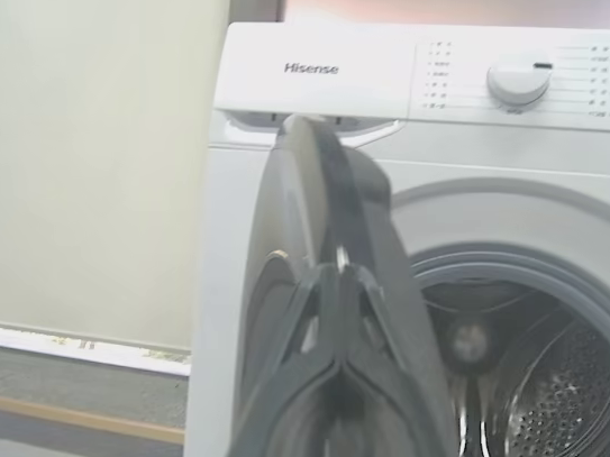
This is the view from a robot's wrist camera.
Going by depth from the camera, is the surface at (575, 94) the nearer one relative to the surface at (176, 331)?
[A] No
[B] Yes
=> [B]
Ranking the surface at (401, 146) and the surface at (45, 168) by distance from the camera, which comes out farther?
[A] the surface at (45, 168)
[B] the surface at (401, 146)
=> [A]
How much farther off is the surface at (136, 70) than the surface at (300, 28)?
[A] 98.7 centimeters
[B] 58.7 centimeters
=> [A]
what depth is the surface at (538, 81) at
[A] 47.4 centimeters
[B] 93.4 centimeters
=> [A]
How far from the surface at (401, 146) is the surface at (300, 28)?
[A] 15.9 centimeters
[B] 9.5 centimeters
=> [A]
